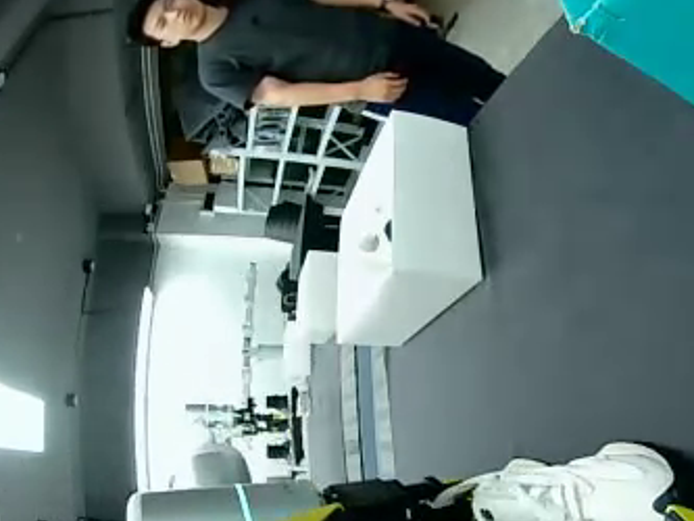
Farther one, pixel x=438, y=48 or pixel x=476, y=517?
pixel x=438, y=48
Checking: how far is pixel x=263, y=286 from my camera right now?
about 5.12 m
Pixel x=492, y=340 and pixel x=196, y=246: which is further from the camera?
pixel x=196, y=246
